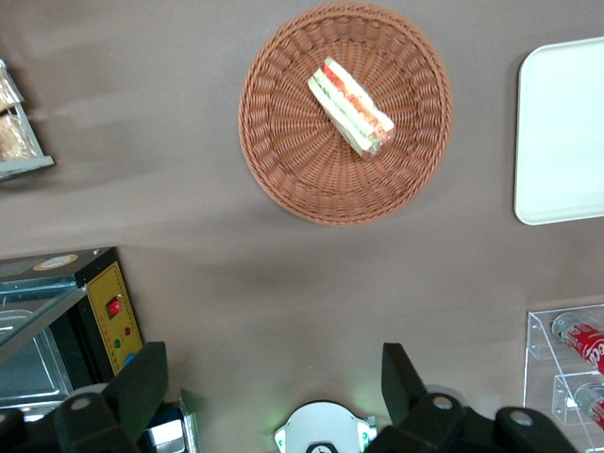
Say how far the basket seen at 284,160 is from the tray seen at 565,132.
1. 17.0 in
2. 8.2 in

1.

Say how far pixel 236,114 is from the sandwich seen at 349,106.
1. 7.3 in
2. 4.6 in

1.

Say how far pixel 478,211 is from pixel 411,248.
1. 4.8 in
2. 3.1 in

1.

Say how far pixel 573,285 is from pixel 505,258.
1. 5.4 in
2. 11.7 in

1.

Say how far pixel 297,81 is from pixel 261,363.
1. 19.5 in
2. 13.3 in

1.

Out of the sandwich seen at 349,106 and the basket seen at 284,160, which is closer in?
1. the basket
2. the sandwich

2.

